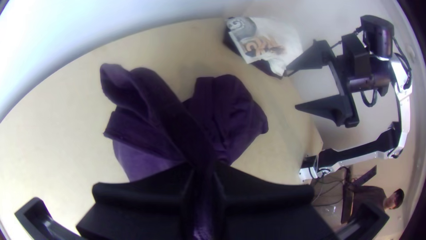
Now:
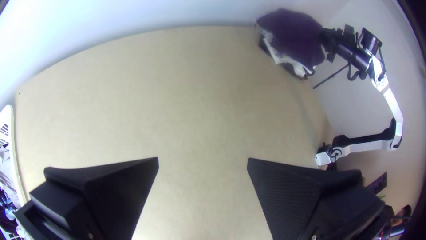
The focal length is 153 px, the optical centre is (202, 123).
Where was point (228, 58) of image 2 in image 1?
[179, 73]
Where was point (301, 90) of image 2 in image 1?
[280, 92]
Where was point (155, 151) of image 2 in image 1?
hidden
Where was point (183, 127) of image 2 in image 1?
hidden
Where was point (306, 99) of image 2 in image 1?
[286, 102]
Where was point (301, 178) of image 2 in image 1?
on the gripper
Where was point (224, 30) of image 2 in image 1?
[175, 30]
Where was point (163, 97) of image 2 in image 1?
[96, 161]
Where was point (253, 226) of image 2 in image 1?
out of view
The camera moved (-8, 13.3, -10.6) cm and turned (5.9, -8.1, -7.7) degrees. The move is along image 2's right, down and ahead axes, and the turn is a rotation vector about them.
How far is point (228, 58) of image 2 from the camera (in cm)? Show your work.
In image 1: (179, 73)
Lens distortion: too large to triangulate
Estimated depth ≈ 48.2 cm
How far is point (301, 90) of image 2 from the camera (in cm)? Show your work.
In image 1: (280, 92)
Lens distortion: too large to triangulate
Estimated depth ≈ 59.7 cm
